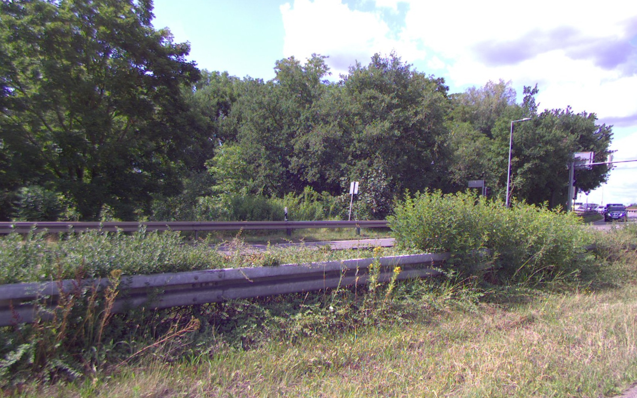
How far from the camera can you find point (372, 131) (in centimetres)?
2146

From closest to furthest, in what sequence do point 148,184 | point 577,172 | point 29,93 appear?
point 29,93, point 148,184, point 577,172

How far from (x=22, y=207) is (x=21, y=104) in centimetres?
326

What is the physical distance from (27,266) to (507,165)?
132 feet

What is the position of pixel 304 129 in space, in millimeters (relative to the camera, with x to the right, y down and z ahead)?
(-989, -4495, 26294)

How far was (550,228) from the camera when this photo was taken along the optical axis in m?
5.91

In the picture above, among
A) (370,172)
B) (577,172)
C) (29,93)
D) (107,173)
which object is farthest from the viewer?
(577,172)

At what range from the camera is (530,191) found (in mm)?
47243

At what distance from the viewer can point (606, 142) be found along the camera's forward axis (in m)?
43.8

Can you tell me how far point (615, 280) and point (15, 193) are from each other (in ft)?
52.0

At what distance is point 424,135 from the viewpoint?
24.5 metres

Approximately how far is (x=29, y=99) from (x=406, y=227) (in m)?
14.8

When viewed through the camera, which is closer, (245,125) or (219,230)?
(219,230)

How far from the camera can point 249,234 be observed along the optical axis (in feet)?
51.8

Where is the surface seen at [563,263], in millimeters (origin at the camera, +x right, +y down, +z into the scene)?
(3893, 990, 6253)

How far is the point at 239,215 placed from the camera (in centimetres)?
1774

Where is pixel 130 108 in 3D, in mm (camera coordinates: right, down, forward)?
(-6858, -3164, 14153)

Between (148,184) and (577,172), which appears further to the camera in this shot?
(577,172)

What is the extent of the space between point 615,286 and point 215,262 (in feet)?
20.8

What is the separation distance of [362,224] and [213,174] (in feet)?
59.3

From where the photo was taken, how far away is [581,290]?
5979 mm

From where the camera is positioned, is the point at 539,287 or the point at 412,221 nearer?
the point at 412,221

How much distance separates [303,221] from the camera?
17.1 metres
